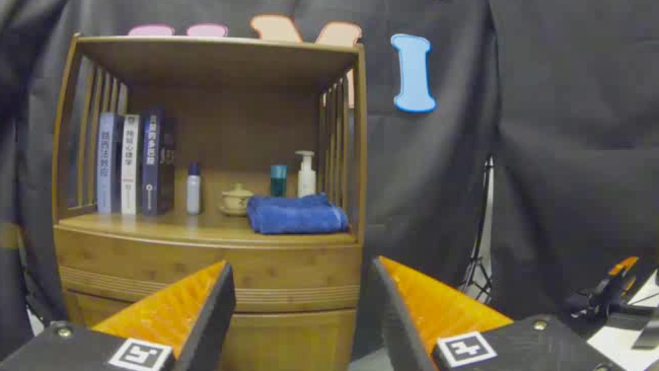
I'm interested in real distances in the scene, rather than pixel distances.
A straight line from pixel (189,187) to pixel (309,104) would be 16 inches long.
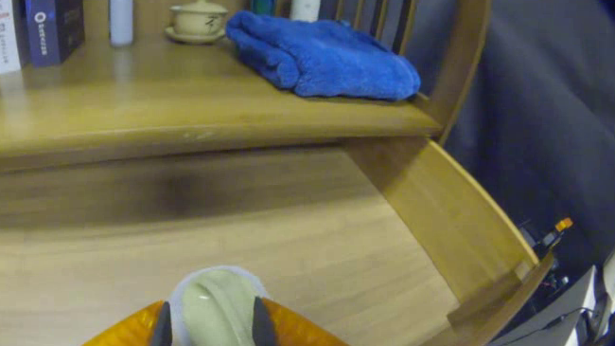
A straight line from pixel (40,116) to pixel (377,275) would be 13 inches long.
